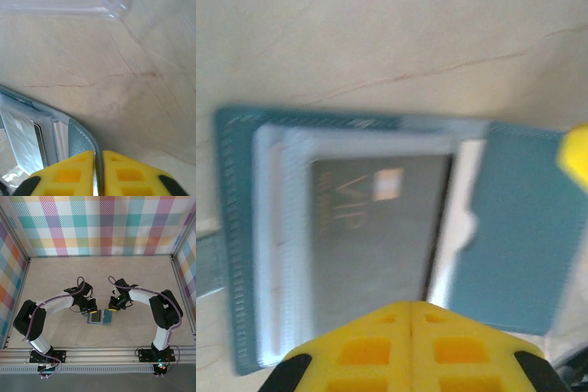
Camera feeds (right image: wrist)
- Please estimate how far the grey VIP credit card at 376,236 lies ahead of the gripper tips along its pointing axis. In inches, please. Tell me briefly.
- Roughly 1.4 in.
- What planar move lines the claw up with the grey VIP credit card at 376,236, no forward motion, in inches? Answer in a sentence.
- Move 0.5 in to the left and 0.2 in up to align with the grey VIP credit card at 376,236.
